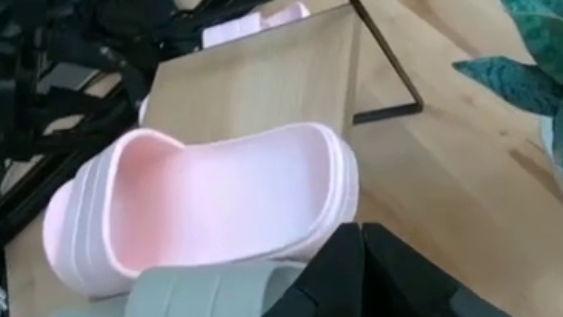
- Determine whether the surface at (286, 143) is located at a distance greater than 70 cm from the camera. True or false?
- false
- Give the 3D distance separating the surface at (286, 143) and the surface at (266, 296).
- approximately 9.3 cm
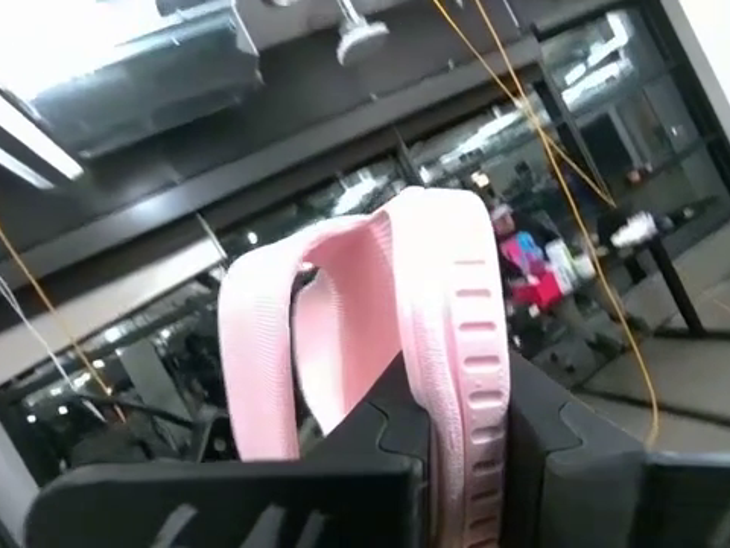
- Determine whether the surface at (479, 64) is located at a distance greater than 900 cm from the camera. True or false?
- false
- Give the 3D distance separating the surface at (479, 64) and the surface at (520, 321).
- approximately 277.2 cm
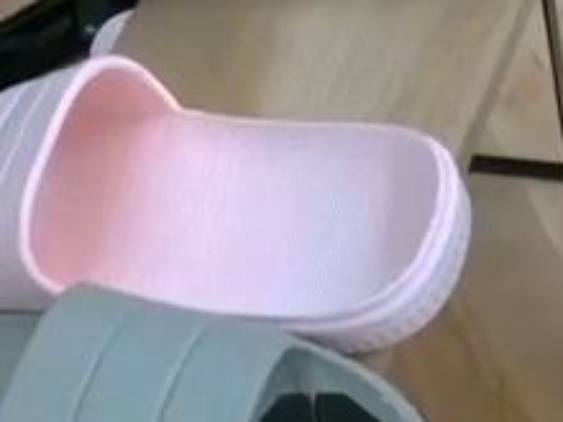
- Determine whether the surface at (65, 162) is located at a distance greater than 40 cm from the camera. True or false?
- false
- Give the 3D distance separating the surface at (513, 26) and the surface at (149, 147).
- approximately 14.9 cm
